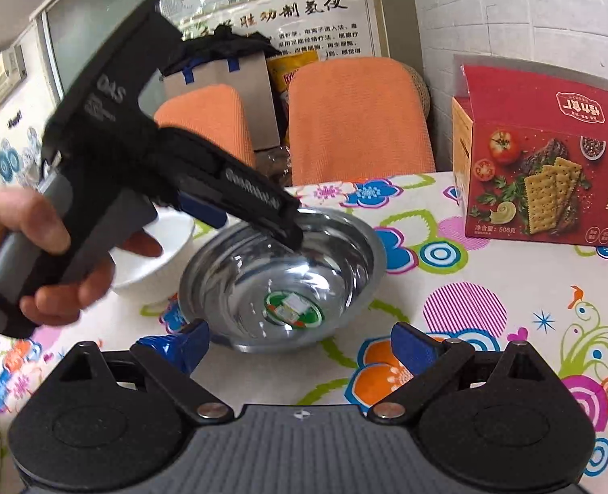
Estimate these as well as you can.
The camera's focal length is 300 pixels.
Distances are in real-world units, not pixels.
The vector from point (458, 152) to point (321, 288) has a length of 19.8 cm.
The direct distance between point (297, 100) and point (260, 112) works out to 31.6 cm.
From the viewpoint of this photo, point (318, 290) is 23.6 cm away.
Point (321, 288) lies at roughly 23.7 cm from the camera.
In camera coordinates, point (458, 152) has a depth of 27.1 cm.
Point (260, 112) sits 99.9 cm from the camera.
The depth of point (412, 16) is 86.1 cm.
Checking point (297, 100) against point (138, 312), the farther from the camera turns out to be point (297, 100).
